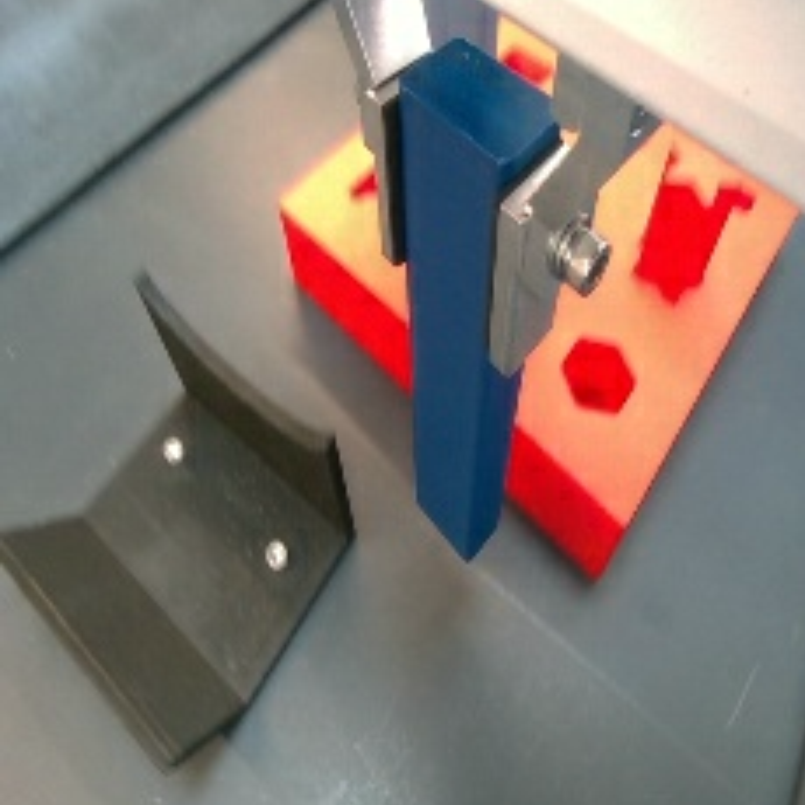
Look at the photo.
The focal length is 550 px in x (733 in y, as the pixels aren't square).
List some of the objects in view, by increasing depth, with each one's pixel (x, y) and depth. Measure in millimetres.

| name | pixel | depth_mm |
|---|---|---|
| black plastic bracket | [183, 582] | 260 |
| red block with holes | [617, 376] | 276 |

